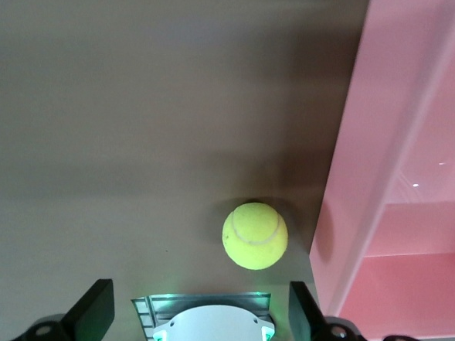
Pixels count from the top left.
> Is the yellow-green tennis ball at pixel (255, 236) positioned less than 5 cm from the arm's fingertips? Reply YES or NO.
NO
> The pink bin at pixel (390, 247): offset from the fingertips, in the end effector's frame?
right by 21.7 cm; down by 4.8 cm; forward by 19.4 cm
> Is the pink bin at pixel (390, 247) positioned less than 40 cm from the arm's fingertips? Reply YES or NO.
YES
